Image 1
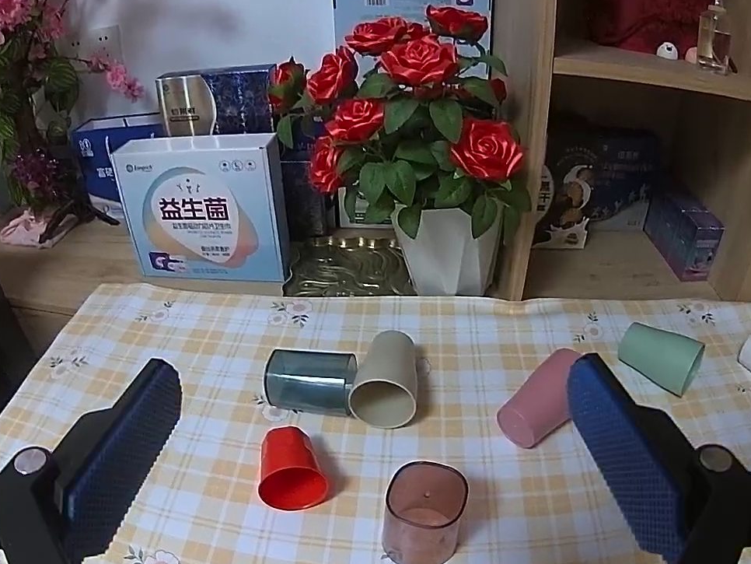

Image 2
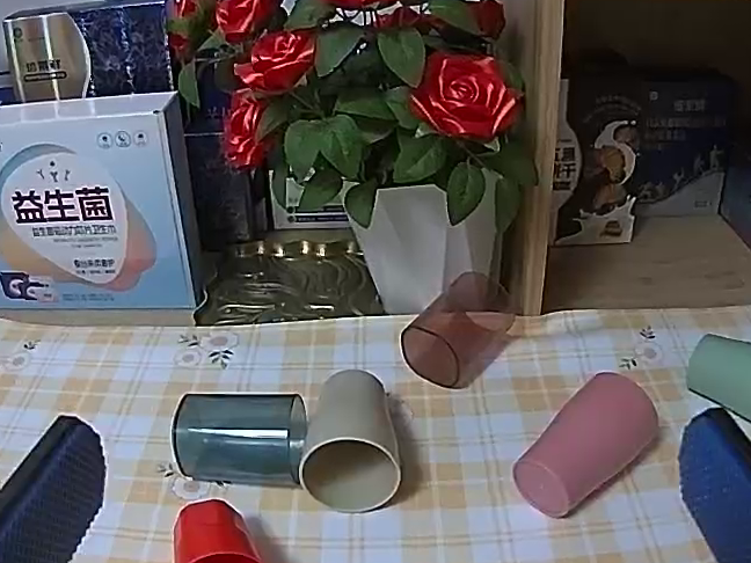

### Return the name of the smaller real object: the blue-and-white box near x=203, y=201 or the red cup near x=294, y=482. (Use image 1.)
the red cup

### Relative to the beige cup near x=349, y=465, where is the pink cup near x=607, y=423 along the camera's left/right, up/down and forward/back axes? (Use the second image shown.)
19.2 centimetres right / 3.8 centimetres up / 2.9 centimetres back

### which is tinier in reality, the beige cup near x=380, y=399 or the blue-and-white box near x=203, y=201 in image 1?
the beige cup

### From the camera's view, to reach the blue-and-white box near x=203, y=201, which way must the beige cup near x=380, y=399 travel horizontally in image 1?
left

